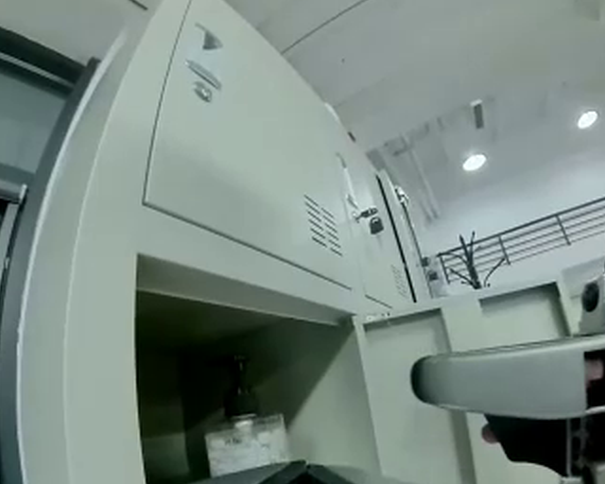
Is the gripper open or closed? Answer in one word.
Open
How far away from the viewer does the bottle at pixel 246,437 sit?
Depth: 7.3 in.
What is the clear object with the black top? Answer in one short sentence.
It is a pump bottle.
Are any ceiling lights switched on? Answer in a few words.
Yes, they are on.
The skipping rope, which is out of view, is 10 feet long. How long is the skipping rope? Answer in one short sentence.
The skipping rope is 10 feet long.
